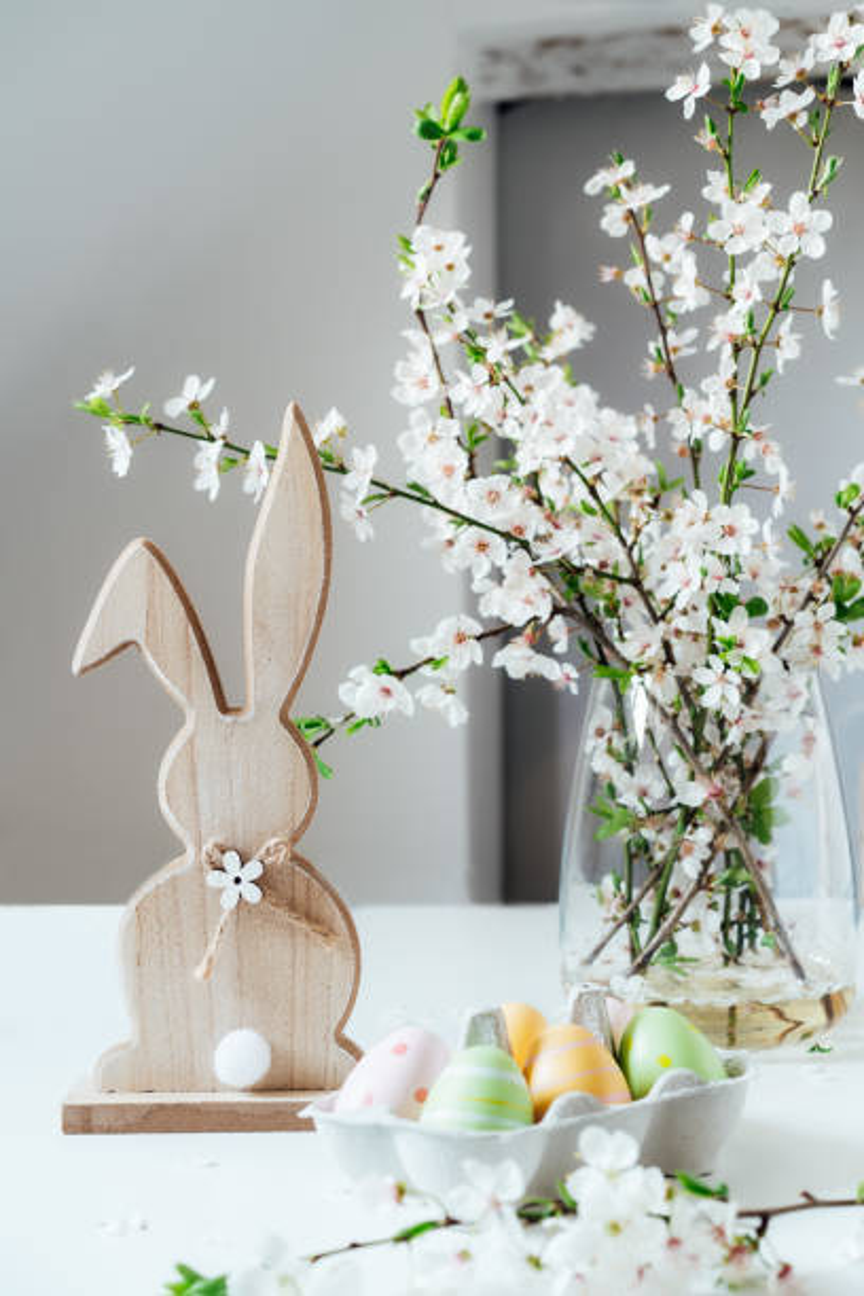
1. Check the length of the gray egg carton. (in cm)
14.9 cm
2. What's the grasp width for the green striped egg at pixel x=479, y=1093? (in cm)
3.7 cm
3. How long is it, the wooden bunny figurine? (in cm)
29.8 cm
